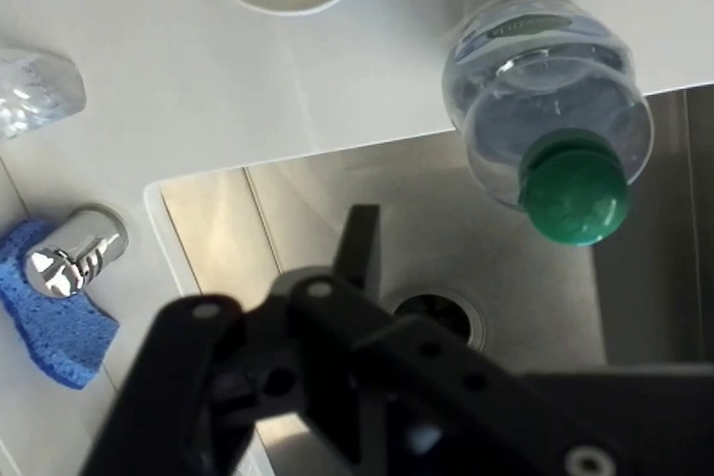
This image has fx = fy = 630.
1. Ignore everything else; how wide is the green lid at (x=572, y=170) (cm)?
3.0 cm.
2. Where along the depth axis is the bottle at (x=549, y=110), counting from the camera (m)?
0.207 m.
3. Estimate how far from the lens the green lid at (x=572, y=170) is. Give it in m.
0.175 m.
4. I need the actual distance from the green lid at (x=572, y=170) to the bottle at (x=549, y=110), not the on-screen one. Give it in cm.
3.8 cm.
